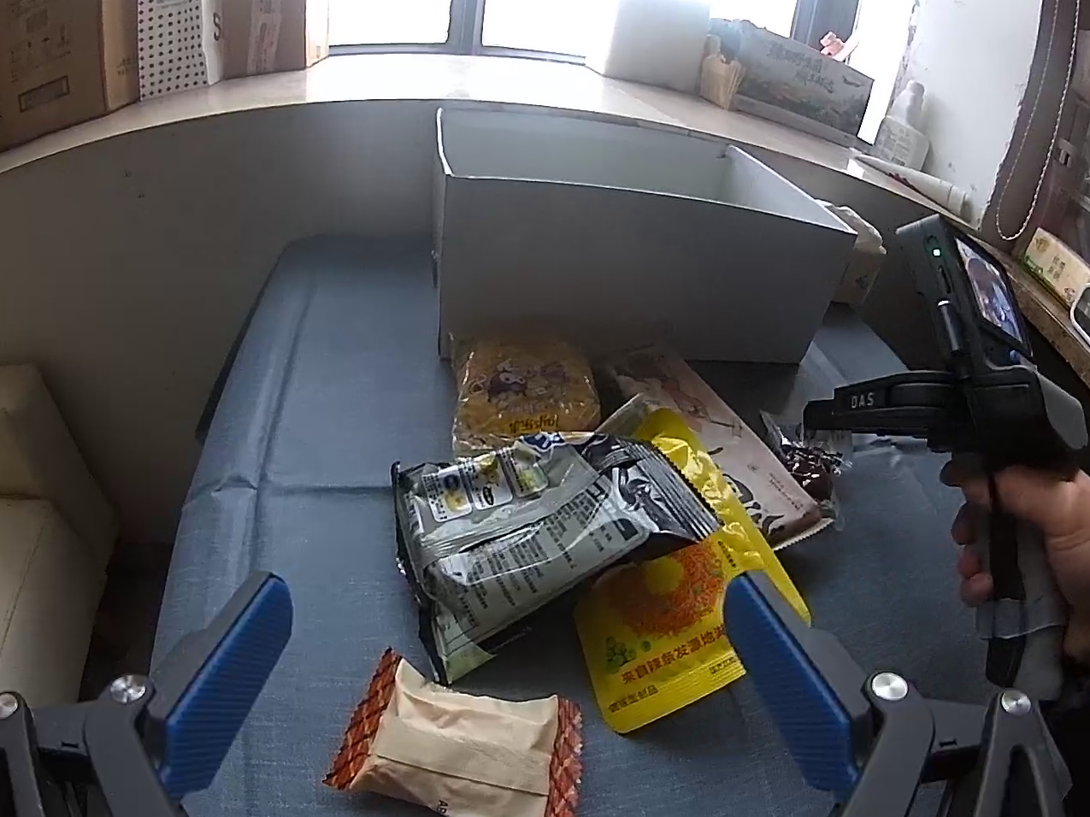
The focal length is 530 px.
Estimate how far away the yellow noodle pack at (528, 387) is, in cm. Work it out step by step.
Physical size ≈ 7.7 cm
Endpoints: (457, 398), (593, 379)
Apparent size = √((593 - 457)² + (398 - 379)²) = 137 px
Depth = focal length · physical size / apparent size = 530 · 7.7 / 137 = 29.8 cm
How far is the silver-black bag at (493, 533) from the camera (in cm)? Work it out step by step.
Physical size ≈ 11.8 cm
Endpoints: (408, 582), (648, 445)
Apparent size = √((648 - 408)² + (582 - 445)²) = 276 px
Depth = focal length · physical size / apparent size = 530 · 11.8 / 276 = 22.7 cm
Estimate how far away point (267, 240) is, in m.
0.443
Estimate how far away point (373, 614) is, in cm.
20.4
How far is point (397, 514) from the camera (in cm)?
23.2
